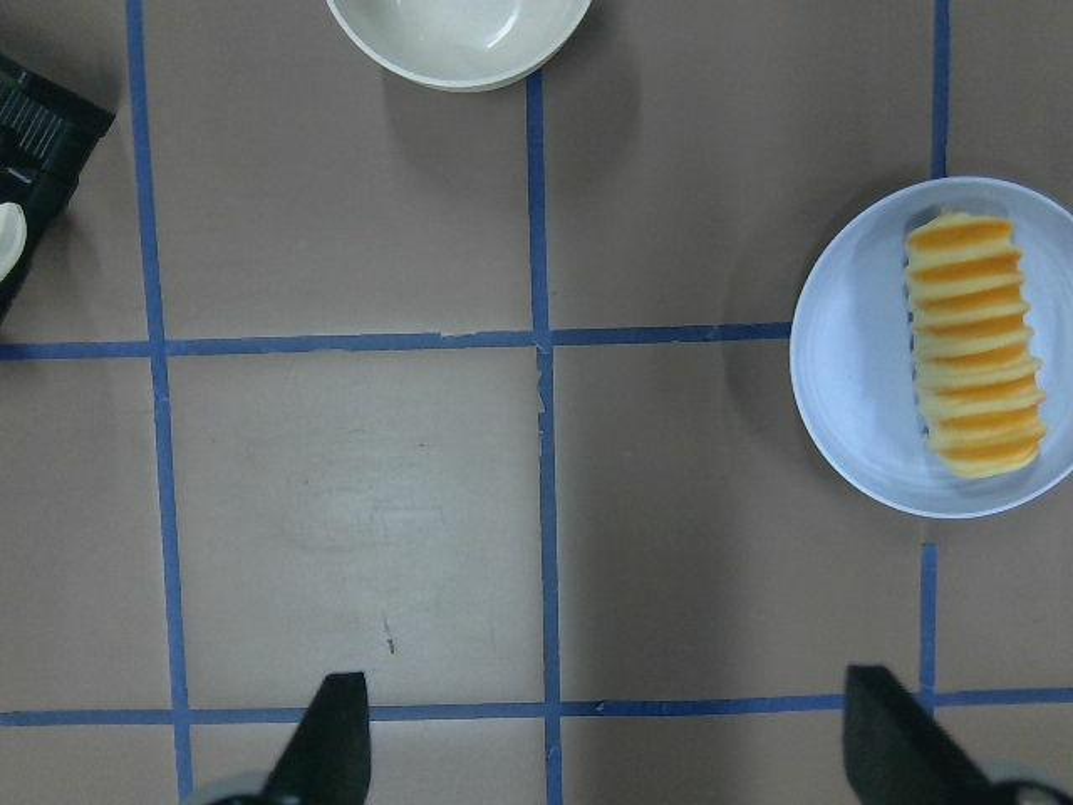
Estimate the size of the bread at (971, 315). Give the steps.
True size ≈ 15.3 cm
Edge pixels: (960, 212), (988, 475)
Apparent size = √((988 - 960)² + (475 - 212)²) = 264 px
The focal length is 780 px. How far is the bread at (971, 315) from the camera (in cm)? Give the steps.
Distance = focal length · true size / apparent size = 780 · 15.3 / 264 = 45.2 cm
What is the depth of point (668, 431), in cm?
48.6
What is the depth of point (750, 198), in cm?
47.2
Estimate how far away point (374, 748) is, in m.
0.507
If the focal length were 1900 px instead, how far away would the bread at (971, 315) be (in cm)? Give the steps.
Distance = focal length · true size / apparent size = 1900 · 15.3 / 264 = 110.1 cm
